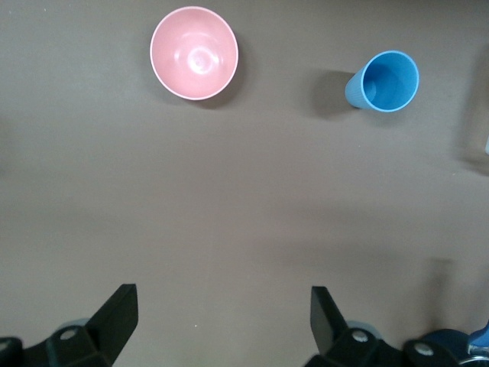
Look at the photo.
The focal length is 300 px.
Tell me if the pink bowl would slide into a 10 cm opening without touching the sides. Write 1 for yes and 0 for no.

0

If I'm looking through this camera, how far away is the pink bowl?

roughly 49.2 cm

